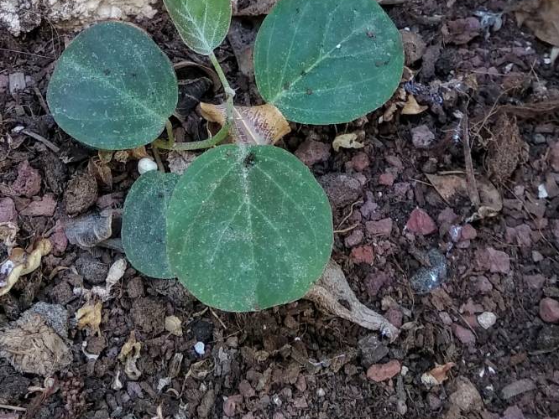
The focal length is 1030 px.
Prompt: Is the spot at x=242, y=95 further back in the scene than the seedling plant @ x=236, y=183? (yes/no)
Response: Yes

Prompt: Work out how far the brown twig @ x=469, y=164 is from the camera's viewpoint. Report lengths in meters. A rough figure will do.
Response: 0.26m

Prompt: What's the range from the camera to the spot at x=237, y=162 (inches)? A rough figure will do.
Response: 9in

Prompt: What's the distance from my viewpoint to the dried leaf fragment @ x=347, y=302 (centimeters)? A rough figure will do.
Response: 24cm

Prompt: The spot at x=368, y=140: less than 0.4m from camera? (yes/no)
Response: Yes

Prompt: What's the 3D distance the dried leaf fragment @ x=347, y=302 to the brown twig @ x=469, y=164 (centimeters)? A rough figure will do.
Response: 5cm

